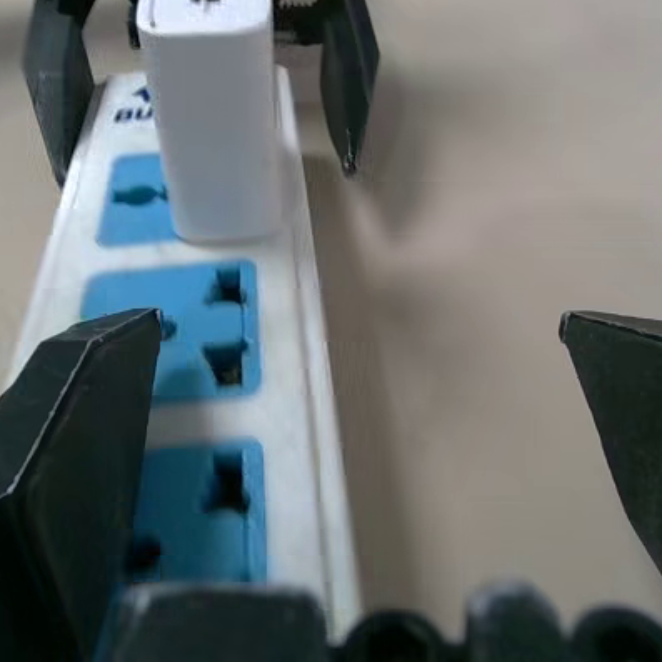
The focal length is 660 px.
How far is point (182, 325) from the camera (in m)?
0.119
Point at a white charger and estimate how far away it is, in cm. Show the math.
Position in the image: (204, 12)
Edges: (152, 99), (273, 91)
Span in pixels = √((273 - 152)² + (99 - 91)²) = 121 px
Physical span ≈ 2.1 cm
Depth = focal length · physical span / span in pixels = 660 · 2.1 / 121 = 11.5 cm
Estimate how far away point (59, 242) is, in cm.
13.2
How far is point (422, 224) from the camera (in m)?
0.193
